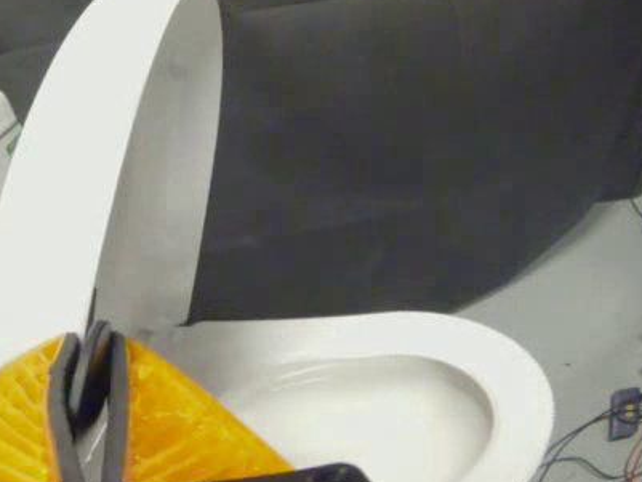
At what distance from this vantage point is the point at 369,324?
0.51 meters

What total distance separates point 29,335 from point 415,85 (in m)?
0.65

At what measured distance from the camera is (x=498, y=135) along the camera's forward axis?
78.4 cm

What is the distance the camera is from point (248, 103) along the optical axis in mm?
620

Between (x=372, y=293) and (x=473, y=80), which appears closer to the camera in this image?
(x=473, y=80)

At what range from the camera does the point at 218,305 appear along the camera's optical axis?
31.61 inches

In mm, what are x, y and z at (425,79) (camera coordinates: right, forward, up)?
(154, 682, 235)

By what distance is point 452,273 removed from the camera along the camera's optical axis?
94.2 centimetres

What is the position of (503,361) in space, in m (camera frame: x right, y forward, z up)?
(0.173, 0.444, -0.125)

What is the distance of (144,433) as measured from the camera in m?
0.10

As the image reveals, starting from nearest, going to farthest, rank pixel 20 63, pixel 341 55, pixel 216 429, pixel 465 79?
pixel 216 429 → pixel 20 63 → pixel 341 55 → pixel 465 79

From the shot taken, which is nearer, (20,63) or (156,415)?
(156,415)

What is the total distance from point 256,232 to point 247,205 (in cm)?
5.3

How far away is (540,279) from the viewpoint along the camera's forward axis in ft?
3.54

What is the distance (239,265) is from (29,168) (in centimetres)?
64.8

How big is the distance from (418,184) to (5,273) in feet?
2.32

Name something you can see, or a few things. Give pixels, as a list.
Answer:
- grey floor (586,297)
- seat ring (476,377)
- bowl (361,417)

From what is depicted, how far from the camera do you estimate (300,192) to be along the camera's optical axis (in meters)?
0.72
